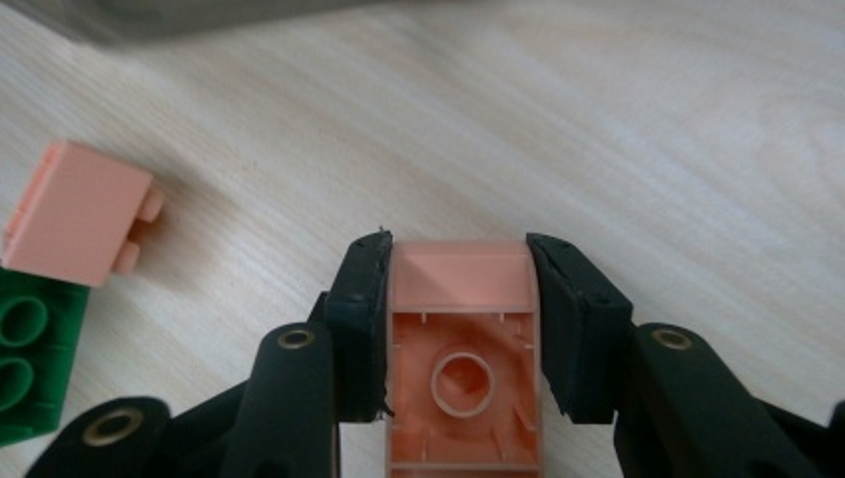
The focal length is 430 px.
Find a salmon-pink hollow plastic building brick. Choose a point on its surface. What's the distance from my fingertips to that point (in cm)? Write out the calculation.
Where the fingertips would meet: pixel (456, 264), depth ≈ 11.2 cm
Salmon-pink hollow plastic building brick: pixel (92, 194), depth ≈ 10.4 cm
Ahead = object depth - fingertip depth = 10.4 - 11.2 = -0.8 cm
Right of the fingertips ≈ -8.9 cm
Down from the fingertips ≈ -1.7 cm
Total distance = sqrt(ahead^2 + right^2 + down^2) = sqrt((-0.8)^2 + (-8.9)^2 + (-1.7)^2) = 9.1 cm
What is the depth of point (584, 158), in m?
0.123
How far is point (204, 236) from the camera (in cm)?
13.1
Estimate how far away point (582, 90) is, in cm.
12.6
